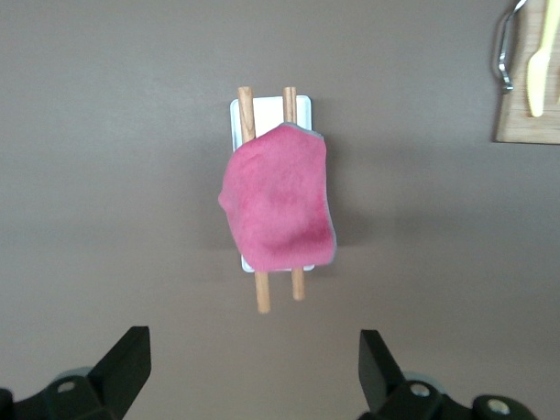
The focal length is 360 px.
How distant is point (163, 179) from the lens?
50.0 cm

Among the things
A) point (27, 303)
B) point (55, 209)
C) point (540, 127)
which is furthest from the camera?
point (27, 303)

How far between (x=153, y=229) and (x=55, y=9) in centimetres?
31.2

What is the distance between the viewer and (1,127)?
1.607ft

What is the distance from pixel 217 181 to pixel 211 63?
15.5cm

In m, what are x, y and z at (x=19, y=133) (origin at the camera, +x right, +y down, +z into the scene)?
(-0.364, -0.107, 0.491)

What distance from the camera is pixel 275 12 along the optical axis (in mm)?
449

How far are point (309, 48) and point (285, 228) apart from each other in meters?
0.243

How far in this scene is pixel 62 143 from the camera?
492 mm

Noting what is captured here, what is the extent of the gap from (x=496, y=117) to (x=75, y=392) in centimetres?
53.3

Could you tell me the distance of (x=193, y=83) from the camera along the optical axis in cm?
47.1

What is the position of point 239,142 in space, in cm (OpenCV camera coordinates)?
(-5.5, -9.1, 48.3)

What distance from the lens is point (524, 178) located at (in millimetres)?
484

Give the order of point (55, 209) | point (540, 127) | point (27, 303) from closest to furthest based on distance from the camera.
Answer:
point (540, 127) < point (55, 209) < point (27, 303)

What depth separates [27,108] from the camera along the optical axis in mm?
483

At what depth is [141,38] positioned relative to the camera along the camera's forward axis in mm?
460

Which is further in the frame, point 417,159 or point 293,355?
point 293,355

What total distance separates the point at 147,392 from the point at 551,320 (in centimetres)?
64.0

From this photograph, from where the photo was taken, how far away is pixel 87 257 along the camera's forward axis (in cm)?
52.8

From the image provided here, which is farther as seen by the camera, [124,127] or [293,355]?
[293,355]

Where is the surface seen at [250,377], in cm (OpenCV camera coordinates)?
(-4.7, 26.8, 56.4)

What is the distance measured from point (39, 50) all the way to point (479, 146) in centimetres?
60.1

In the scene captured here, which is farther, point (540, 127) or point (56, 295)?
point (56, 295)
